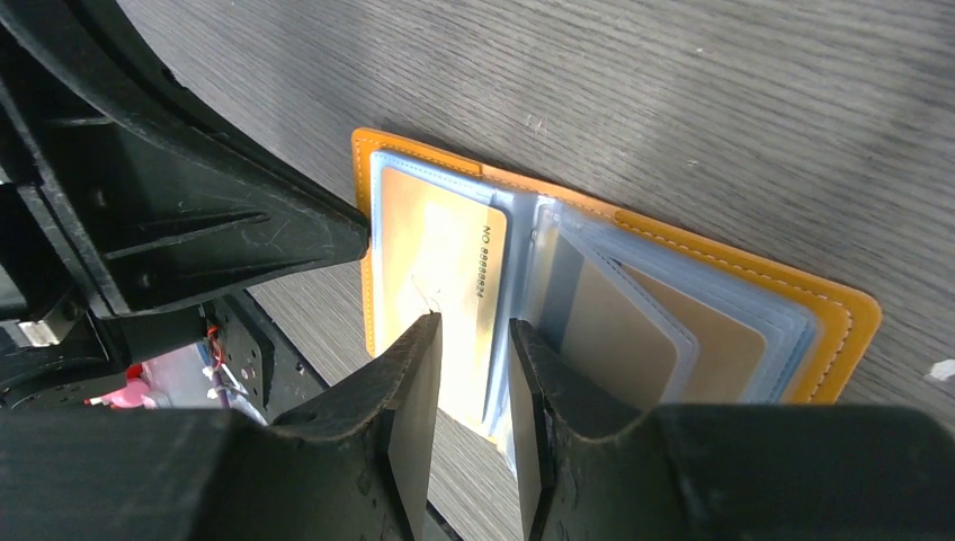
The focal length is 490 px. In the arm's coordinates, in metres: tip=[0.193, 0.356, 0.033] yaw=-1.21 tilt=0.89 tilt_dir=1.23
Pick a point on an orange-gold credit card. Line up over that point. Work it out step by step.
Orange-gold credit card: at (443, 230)
Going straight down, the gripper lands at: (490, 318)
Offset right in the picture ≈ -0.019 m
Offset up in the picture ≈ 0.025 m
Picture right, in the arm's axes = (cos(yaw), sin(yaw)) = (cos(-1.21), sin(-1.21)) = (0.353, -0.936)
Picture up, in the arm's axes = (-sin(yaw), cos(yaw)) = (0.936, 0.353)
Move = offset right * picture right + offset up * picture up = -0.019 * (0.353, -0.936) + 0.025 * (0.936, 0.353) = (0.017, 0.027) m
Goal = tip + move = (0.193, 0.356) + (0.017, 0.027) = (0.210, 0.383) m
Length of the move = sqrt(0.017^2 + 0.027^2) = 0.032 m
Lined up before moving (within 0.02 m)? 0.032 >= 0.02, so no
